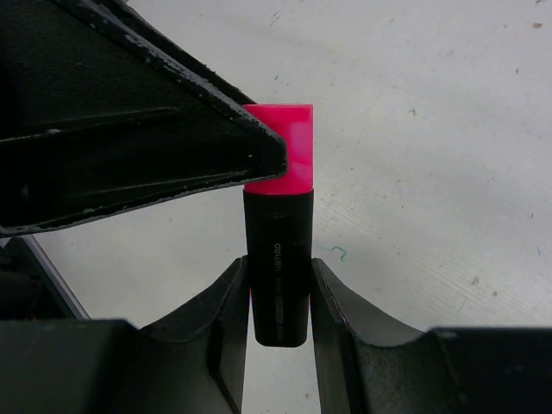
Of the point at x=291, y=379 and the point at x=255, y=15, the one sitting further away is the point at x=255, y=15.
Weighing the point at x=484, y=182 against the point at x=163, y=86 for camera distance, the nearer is the point at x=163, y=86.
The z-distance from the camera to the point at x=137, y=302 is 36.5 cm.
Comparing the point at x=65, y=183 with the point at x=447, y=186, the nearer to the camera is the point at x=65, y=183.
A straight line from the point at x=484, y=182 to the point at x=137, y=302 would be 35.5 cm long.
